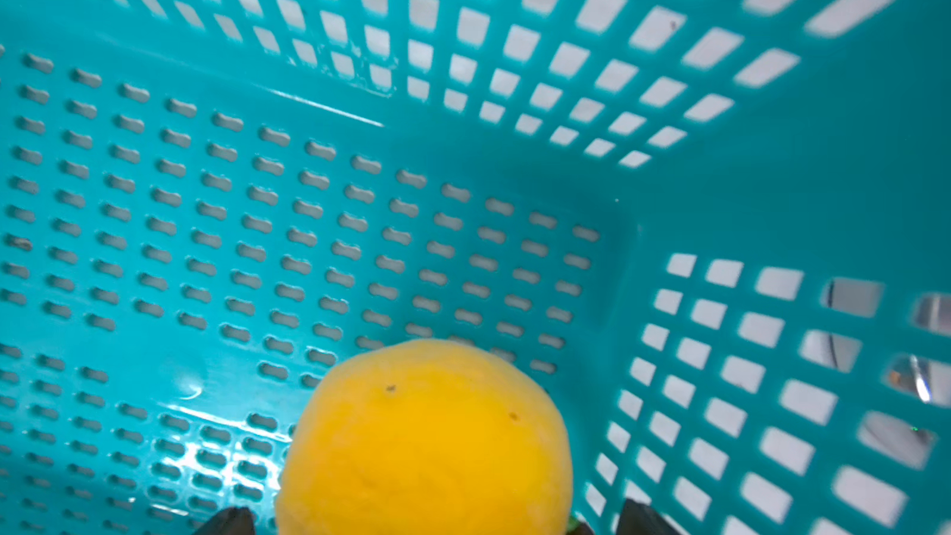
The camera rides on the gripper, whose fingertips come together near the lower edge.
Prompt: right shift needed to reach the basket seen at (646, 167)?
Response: yes

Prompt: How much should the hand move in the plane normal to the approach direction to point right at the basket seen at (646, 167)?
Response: 2.4 in right and 2.7 in up

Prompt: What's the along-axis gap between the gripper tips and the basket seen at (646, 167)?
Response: 2.2 in

